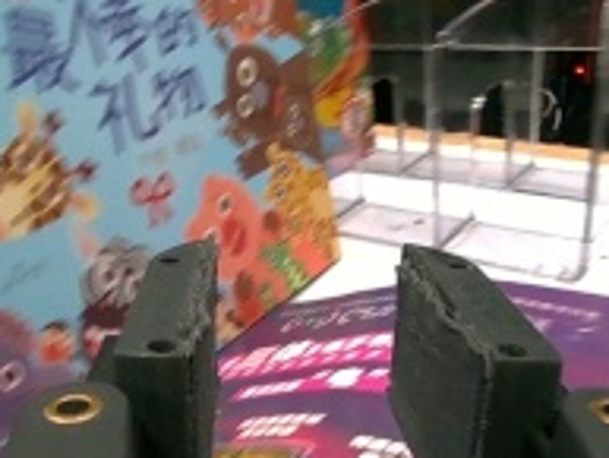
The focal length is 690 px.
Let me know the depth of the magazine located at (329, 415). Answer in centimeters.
About 22.1 centimeters
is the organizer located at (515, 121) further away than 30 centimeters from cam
Yes
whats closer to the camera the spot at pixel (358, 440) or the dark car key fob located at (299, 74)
Not in the image
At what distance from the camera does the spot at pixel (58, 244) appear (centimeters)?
About 26.5 centimeters
